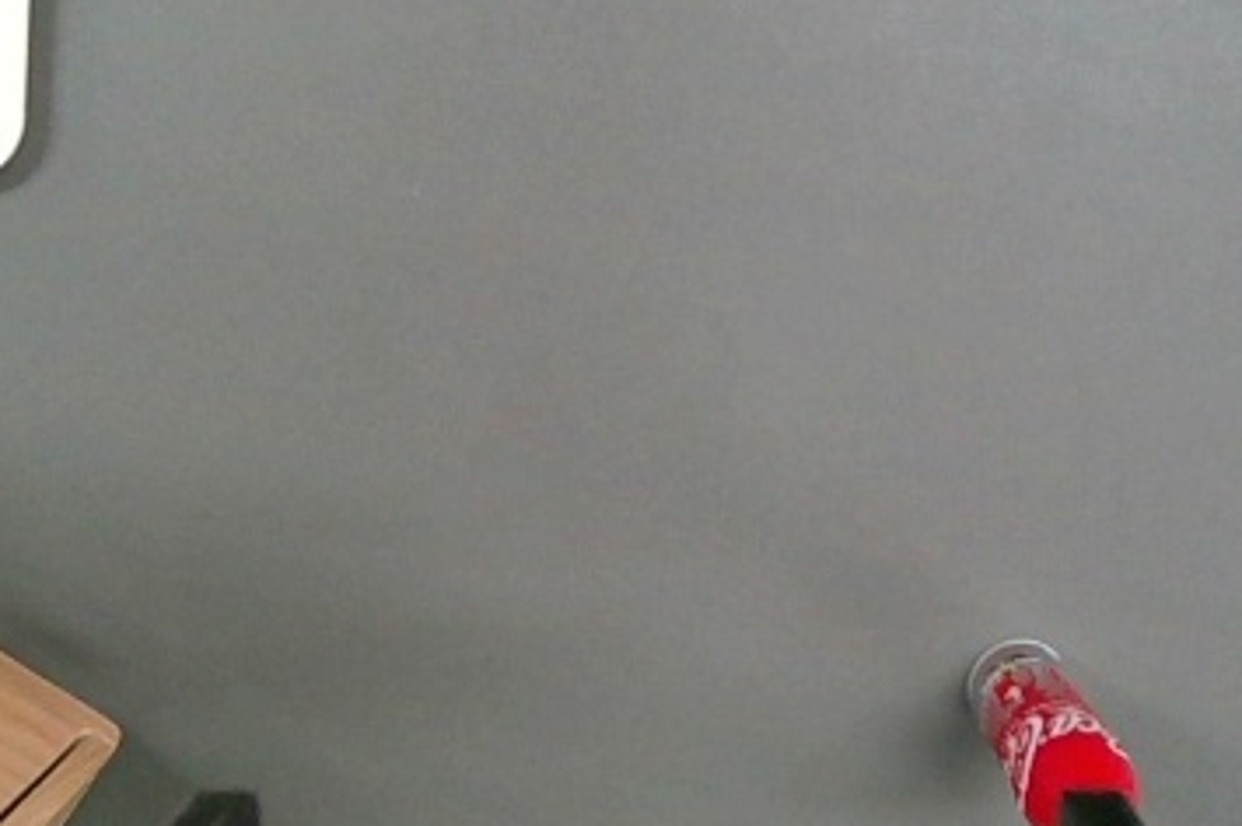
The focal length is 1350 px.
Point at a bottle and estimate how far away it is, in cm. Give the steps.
Location: (1044, 733)
Endpoints: (1003, 754), (1089, 707)
Size in pixels = √((1089 - 1003)² + (754 - 707)²) = 98 px
Real size ≈ 4.4 cm
Depth = focal length · real size / size in pixels = 1350 · 4.4 / 98 = 60.6 cm
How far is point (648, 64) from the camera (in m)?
0.613
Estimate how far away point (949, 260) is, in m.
0.635
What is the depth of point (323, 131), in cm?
61.2
